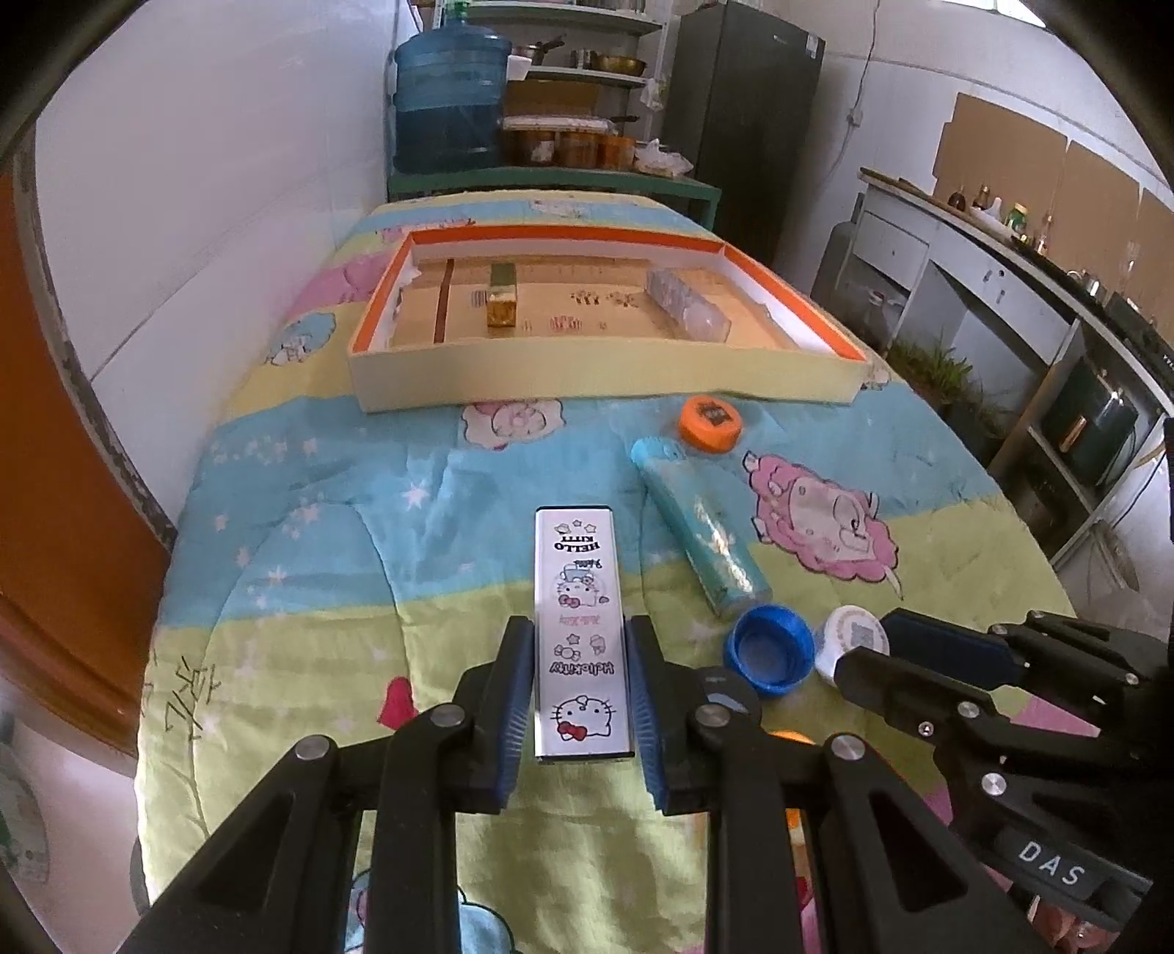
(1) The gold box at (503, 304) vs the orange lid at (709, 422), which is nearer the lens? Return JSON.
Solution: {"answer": "orange lid"}
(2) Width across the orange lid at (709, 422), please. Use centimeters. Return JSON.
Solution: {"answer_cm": 3.0}
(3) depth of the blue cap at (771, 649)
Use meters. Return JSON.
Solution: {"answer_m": 0.140}
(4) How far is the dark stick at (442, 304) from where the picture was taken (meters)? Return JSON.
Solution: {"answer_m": 0.267}
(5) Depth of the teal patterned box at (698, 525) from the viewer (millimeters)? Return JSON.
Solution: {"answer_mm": 161}
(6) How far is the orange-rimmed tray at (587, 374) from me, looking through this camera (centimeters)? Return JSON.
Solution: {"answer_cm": 21.0}
